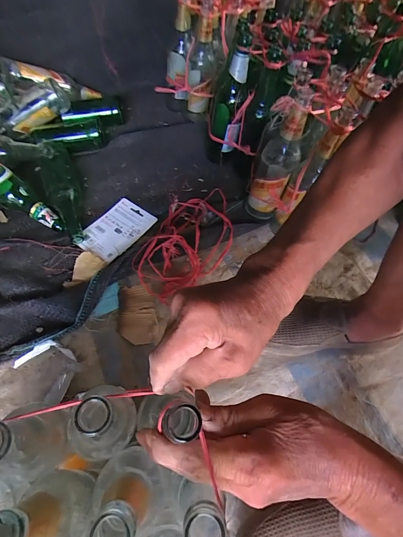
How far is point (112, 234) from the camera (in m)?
0.591
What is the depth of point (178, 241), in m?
0.542
